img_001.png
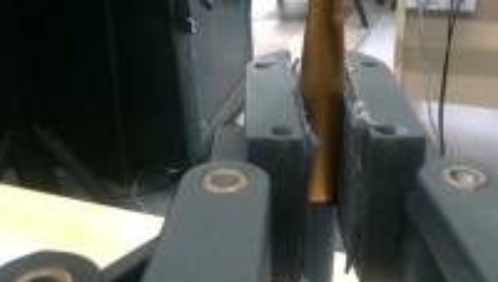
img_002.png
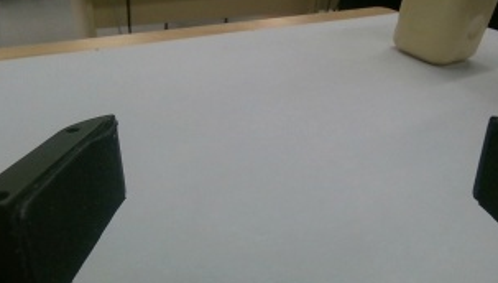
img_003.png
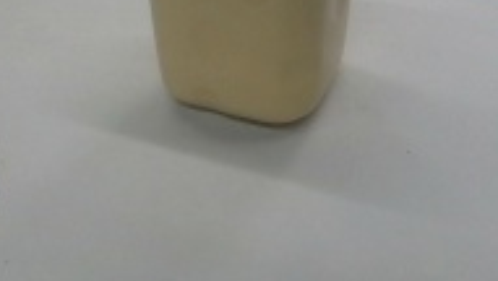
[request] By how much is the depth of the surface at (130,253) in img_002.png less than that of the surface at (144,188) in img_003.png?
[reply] 0.2ft
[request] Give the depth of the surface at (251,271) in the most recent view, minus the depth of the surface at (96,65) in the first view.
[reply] -4.0ft
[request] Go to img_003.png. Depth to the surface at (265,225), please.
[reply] Approx. 0.8ft
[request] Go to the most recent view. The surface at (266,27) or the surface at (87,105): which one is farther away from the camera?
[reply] The surface at (87,105)
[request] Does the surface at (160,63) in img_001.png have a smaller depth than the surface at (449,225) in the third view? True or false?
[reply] False
